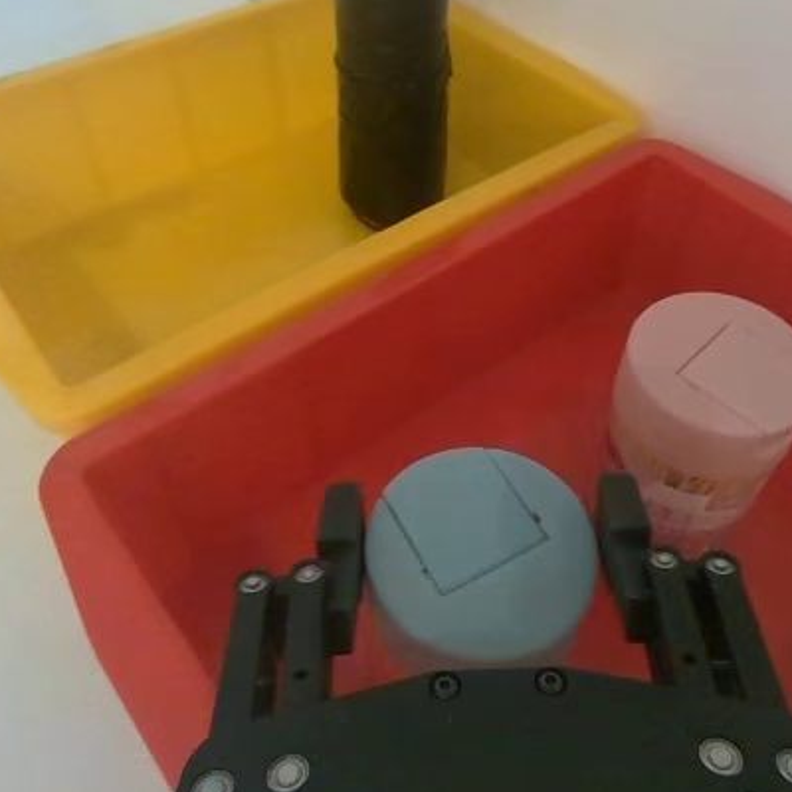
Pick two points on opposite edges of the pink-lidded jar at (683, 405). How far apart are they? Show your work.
Actual size ≈ 4.6 cm
Endpoints: (619, 370), (781, 460)
Apparent size = sqrt((781 - 619)^2 + (460 - 370)^2) = 185 px
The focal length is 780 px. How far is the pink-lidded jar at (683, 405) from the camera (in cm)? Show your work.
Distance = focal length * actual size / apparent size = 780 * 4.6 / 185 = 19.4 cm
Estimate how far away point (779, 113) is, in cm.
26.1
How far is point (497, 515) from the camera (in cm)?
17.0
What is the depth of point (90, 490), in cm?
18.4
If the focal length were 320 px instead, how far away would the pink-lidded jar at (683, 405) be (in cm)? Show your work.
Distance = focal length * actual size / apparent size = 320 * 4.6 / 185 = 8.0 cm
